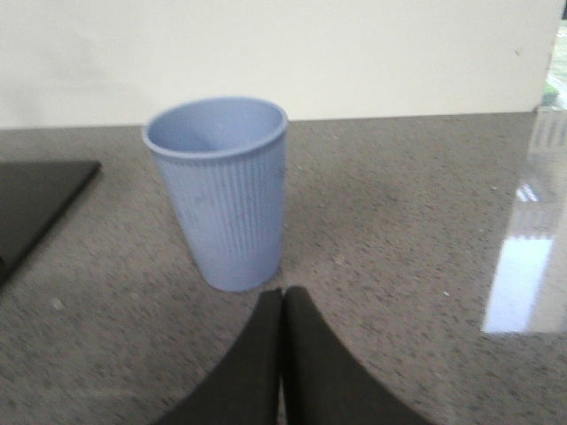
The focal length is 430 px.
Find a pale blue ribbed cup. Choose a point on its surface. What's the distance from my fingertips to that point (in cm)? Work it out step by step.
Where the fingertips would meet: at (289, 321), depth ≈ 11.7 cm
Pale blue ribbed cup: at (193, 139), depth ≈ 28.0 cm
Ahead = object depth − fingertip depth = 28.0 − 11.7 = 16.3 cm
Right of the fingertips ≈ -6.1 cm
Down from the fingertips ≈ -7.3 cm
Straight-line distance = √(ahead² + right² + down²) = √(16.3² + (-6.1)² + (-7.3)²) = 18.9 cm
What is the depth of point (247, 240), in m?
0.254
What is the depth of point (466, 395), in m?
0.216
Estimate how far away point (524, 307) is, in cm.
26.0
